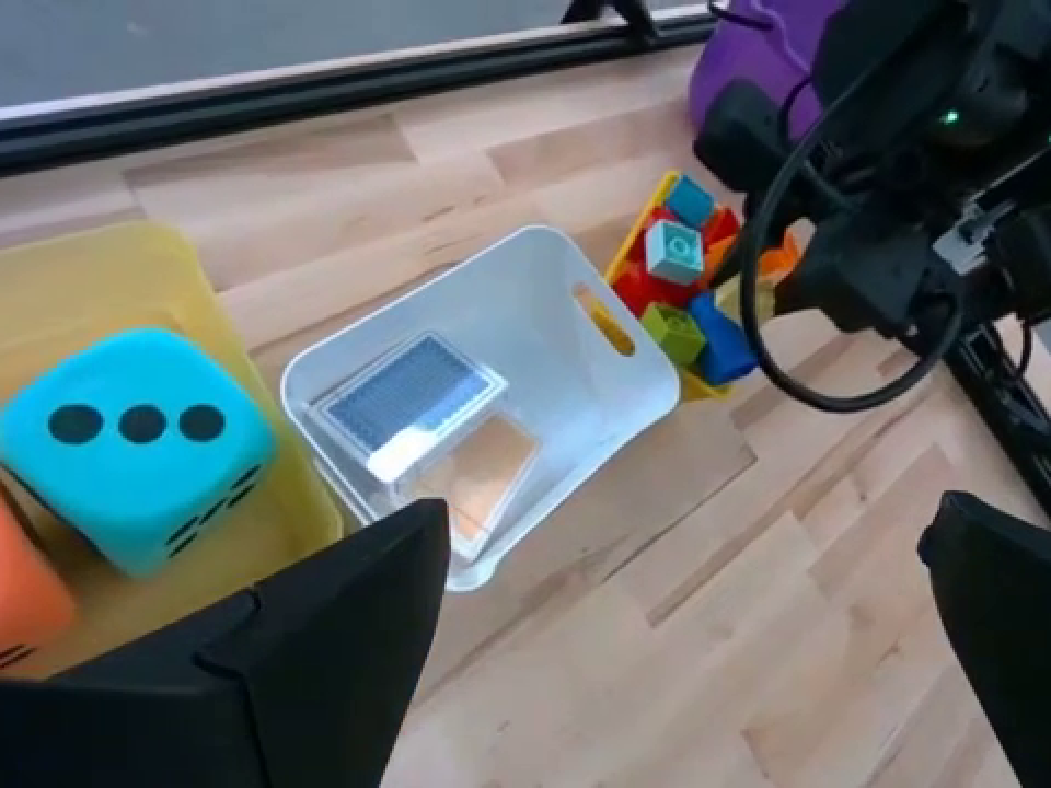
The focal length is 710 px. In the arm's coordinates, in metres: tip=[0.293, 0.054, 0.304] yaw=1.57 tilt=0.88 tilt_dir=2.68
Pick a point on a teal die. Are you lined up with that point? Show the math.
Teal die: at (132, 445)
Spot straight below the gripper: (357, 652)
Gap right in the picture: about -0.109 m
Gap up in the picture: about 0.070 m
Picture right, in the arm's axes = (cos(yaw), sin(yaw)) = (cos(1.57), sin(1.57)) = (0.001, 1.000)
Picture up, in the arm's axes = (-sin(yaw), cos(yaw)) = (-1.000, 0.001)
Move = gap right * picture right + gap up * picture up = -0.109 * (0.001, 1.000) + 0.070 * (-1.000, 0.001) = (-0.070, -0.109) m
Target = tip + move = (0.293, 0.054) + (-0.070, -0.109) = (0.223, -0.055) m
Distance to move = sqrt((-0.070)^2 + (-0.109)^2) = 0.130 m
Lined up (within 0.02 m)? 0.130 >= 0.02, so no
